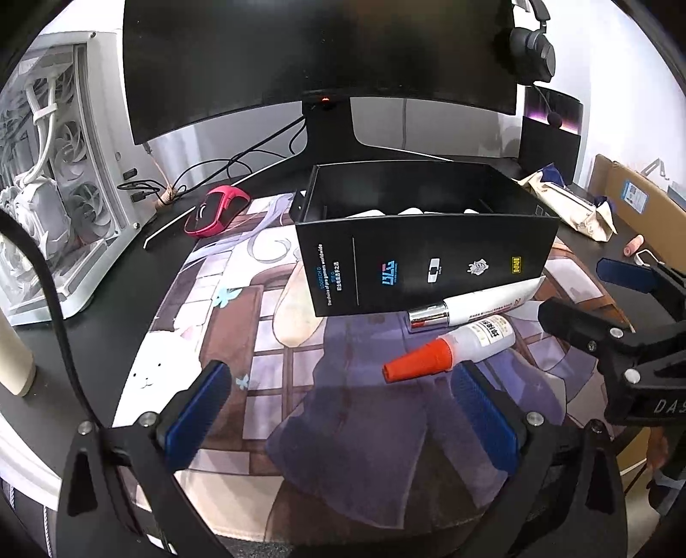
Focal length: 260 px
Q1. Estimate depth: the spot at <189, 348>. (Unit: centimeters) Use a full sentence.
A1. In camera coordinates, the spot at <189, 348> has a depth of 16.8 centimeters.

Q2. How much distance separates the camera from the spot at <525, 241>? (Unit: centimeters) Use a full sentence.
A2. The spot at <525, 241> is at a depth of 14.1 centimeters.

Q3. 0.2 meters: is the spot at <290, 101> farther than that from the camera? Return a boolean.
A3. true

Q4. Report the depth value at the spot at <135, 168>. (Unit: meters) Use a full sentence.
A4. Seen from the camera, the spot at <135, 168> lies at a depth of 0.304 meters.

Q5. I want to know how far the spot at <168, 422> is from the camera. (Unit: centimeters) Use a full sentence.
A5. The range from the camera to the spot at <168, 422> is 6.1 centimeters.

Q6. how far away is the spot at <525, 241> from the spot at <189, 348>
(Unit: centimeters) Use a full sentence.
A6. The distance from the spot at <189, 348> to the spot at <525, 241> is 24.7 centimeters.

